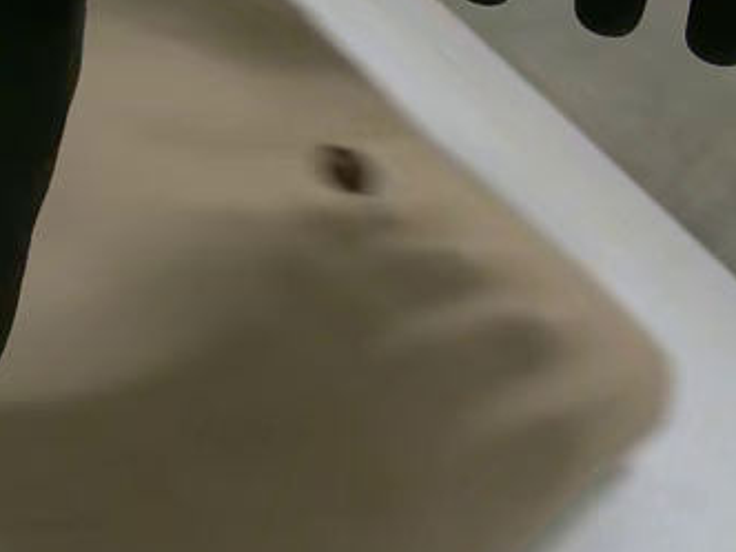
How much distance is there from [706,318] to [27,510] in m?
0.44

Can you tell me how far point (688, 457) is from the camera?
353mm

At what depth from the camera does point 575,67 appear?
29.13 inches

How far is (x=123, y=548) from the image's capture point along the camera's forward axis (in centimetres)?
18.5

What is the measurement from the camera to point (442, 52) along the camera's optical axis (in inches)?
26.57

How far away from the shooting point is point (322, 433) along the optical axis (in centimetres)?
24.5

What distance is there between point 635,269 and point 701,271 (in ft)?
0.39

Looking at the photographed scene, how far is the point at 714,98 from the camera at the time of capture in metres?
0.66

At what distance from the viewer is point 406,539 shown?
22.9cm

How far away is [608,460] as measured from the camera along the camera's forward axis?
1.035ft

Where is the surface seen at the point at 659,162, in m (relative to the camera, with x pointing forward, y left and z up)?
(0.693, -0.234, 0.090)

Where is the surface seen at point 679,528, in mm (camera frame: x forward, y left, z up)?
(306, -114, -93)

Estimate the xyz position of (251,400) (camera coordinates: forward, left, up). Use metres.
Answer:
(0.241, 0.031, -0.034)

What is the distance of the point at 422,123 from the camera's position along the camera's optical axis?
50.5 cm
